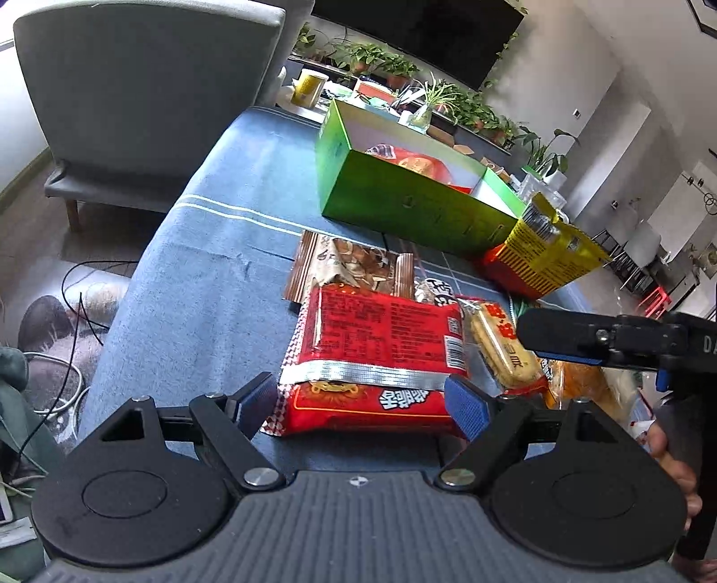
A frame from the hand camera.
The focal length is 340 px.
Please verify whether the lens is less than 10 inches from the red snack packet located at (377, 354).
yep
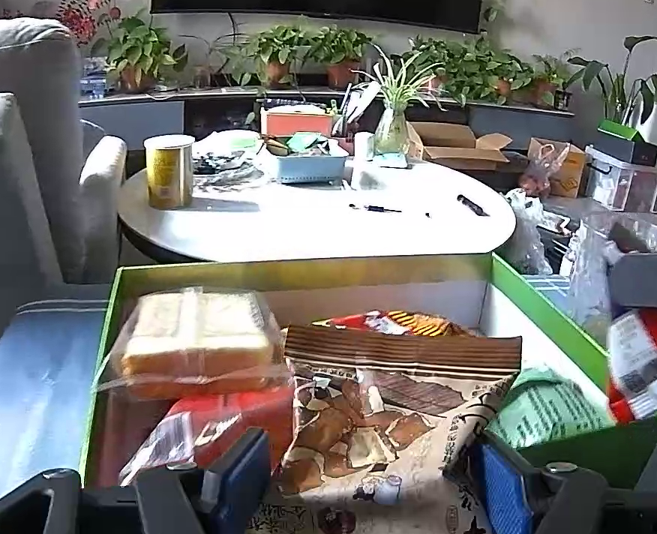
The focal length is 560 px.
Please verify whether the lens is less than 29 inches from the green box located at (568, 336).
yep
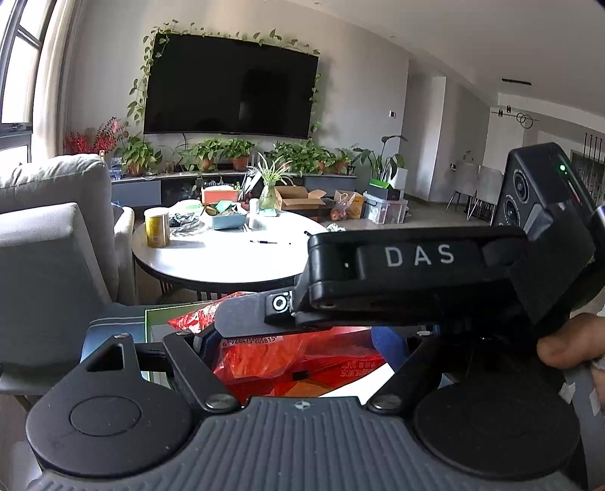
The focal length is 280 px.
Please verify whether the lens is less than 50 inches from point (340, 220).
nope
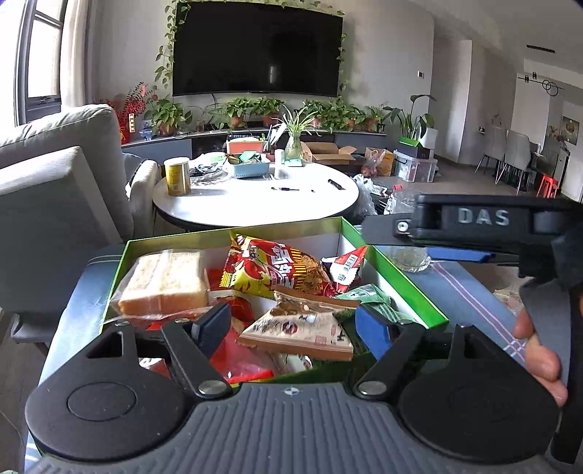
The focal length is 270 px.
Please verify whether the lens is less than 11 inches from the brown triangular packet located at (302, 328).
yep
